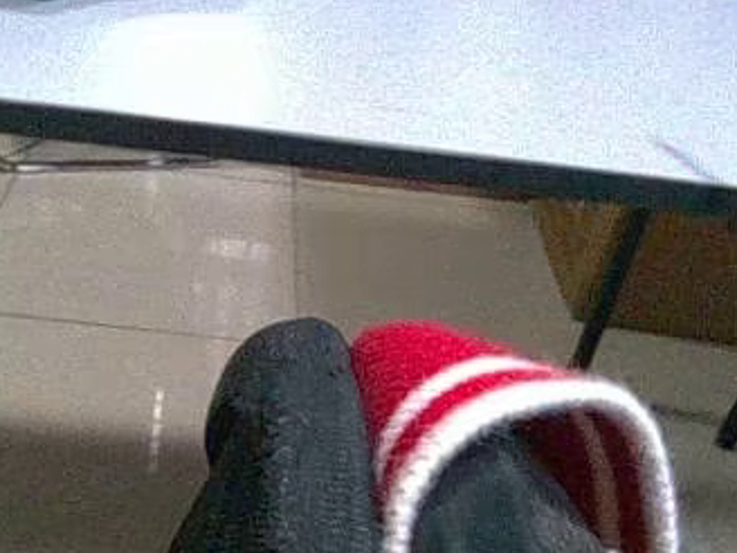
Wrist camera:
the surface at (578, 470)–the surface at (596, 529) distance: 0.2 inches
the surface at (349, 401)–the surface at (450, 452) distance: 0.4 inches
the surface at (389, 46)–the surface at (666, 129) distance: 6.0 inches
